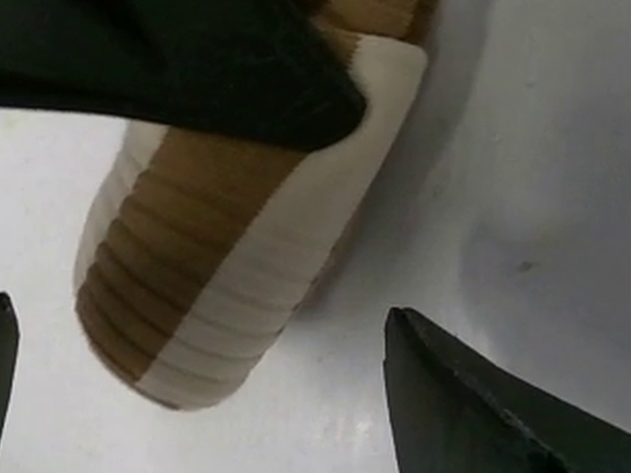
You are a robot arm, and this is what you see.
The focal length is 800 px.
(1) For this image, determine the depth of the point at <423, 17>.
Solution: about 151 mm
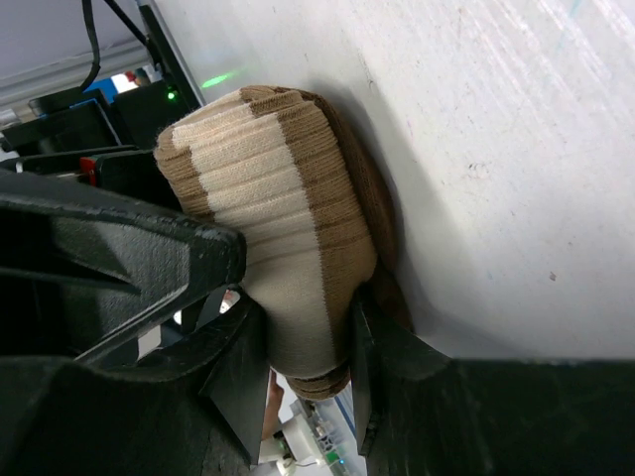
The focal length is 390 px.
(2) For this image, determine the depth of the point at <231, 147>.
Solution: about 95 mm
